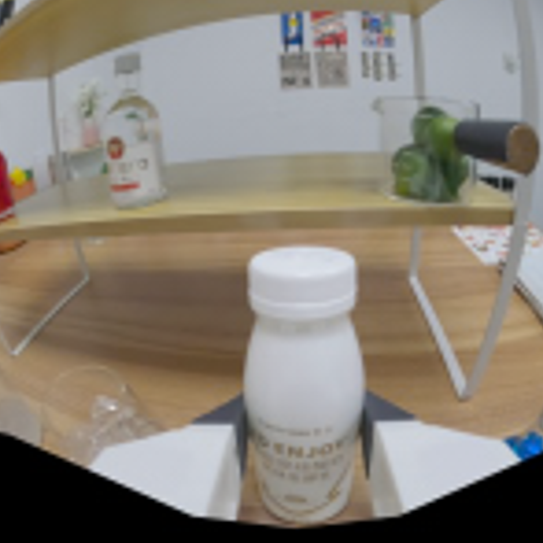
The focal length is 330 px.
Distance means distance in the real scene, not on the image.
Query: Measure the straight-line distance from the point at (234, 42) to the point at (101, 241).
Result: about 165.4 cm
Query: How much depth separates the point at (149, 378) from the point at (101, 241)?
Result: about 33.2 cm
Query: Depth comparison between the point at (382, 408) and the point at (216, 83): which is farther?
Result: the point at (216, 83)
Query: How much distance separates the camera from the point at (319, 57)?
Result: about 158.8 cm
